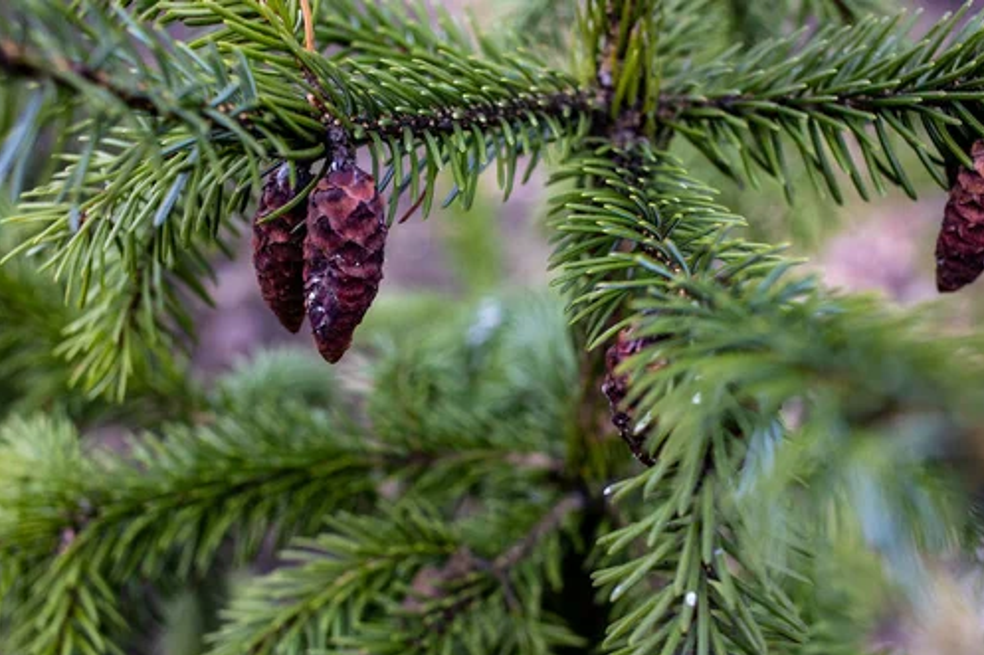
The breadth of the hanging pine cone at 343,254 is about 1.2 cm.
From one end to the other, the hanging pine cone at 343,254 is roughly 3.3 cm.
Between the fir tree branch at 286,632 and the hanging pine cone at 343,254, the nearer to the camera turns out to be the hanging pine cone.
